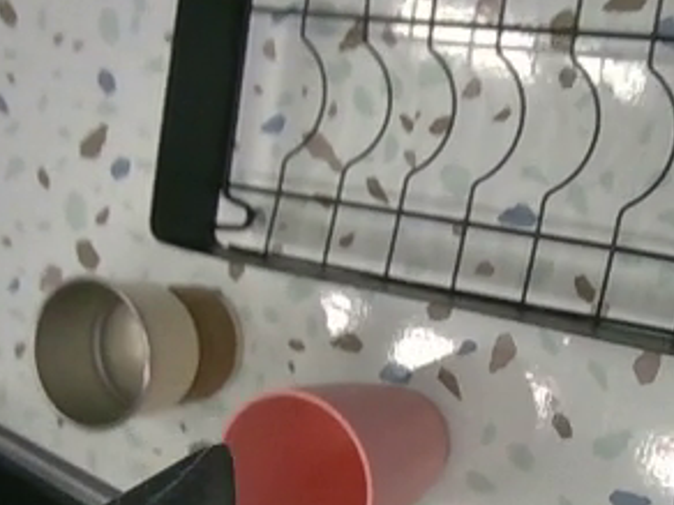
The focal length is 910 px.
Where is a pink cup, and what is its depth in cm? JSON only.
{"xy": [333, 460], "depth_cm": 44.2}
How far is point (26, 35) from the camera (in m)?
0.549
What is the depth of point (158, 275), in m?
0.527
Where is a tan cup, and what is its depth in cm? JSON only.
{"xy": [91, 335], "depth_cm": 48.2}
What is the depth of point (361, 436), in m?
0.365
